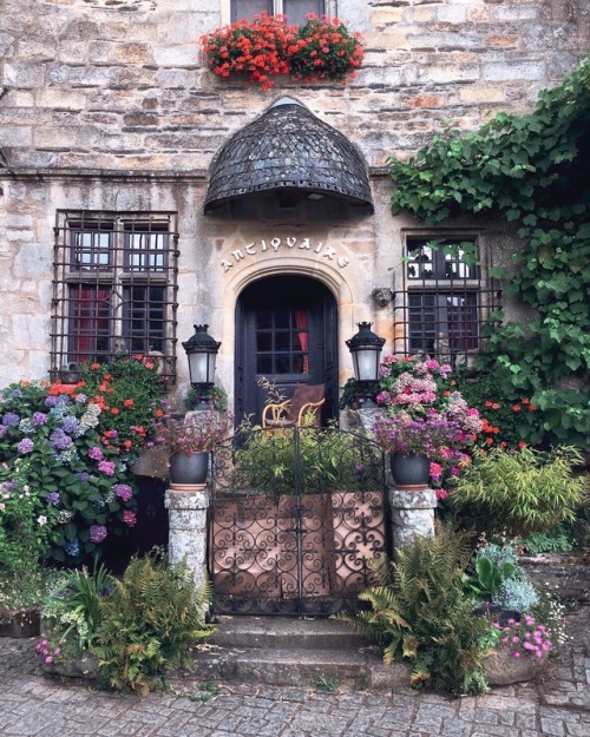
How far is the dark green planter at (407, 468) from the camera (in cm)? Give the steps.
Opposite edges: (390, 470), (429, 470)
Real size ≈ 25.2 cm
Size in pixels = 429 - 390 = 39 px
Focal length ≈ 660 px
Depth = focal length · real size / size in pixels = 660 · 25.2 / 39 = 426.5 cm
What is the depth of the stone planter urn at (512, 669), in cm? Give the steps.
Opposite edges: (484, 664), (547, 664)
Real size ≈ 35.5 cm
Size in pixels = 547 - 484 = 63 px
Depth = focal length · real size / size in pixels = 660 · 35.5 / 63 = 371.9 cm
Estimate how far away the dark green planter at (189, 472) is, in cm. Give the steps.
Opposite edges: (169, 470), (208, 470)
Real size ≈ 25.4 cm
Size in pixels = 208 - 169 = 39 px
Depth = focal length · real size / size in pixels = 660 · 25.4 / 39 = 429.8 cm
